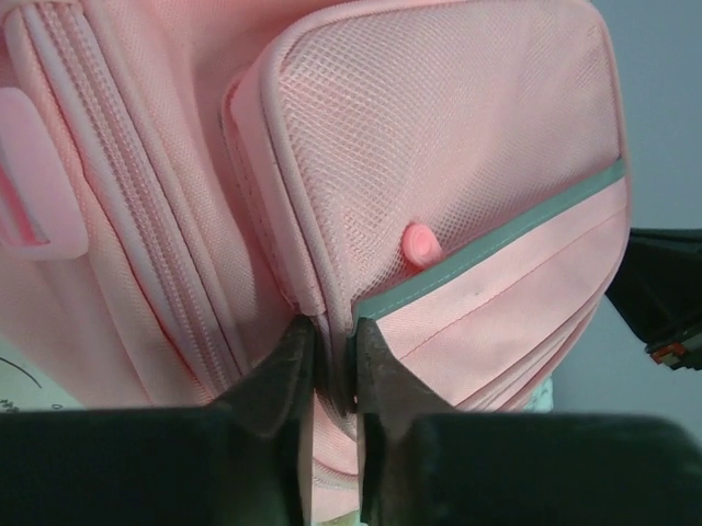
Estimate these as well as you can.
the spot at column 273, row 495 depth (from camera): 5.3 cm
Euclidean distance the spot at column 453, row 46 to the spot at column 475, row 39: 1.4 cm
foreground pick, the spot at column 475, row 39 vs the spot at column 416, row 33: the spot at column 416, row 33
